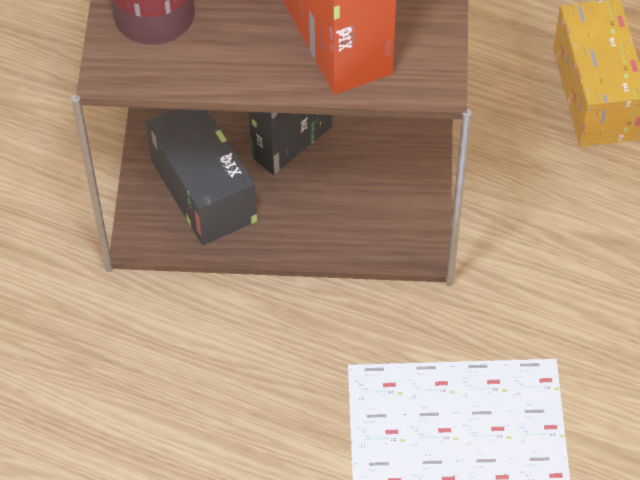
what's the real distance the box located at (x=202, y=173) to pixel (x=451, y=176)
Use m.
0.3 metres
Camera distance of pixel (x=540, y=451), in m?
1.8 metres
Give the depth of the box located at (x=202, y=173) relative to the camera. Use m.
1.9 metres
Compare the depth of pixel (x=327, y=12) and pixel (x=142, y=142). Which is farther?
pixel (x=142, y=142)
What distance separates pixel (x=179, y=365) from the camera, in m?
1.9 metres
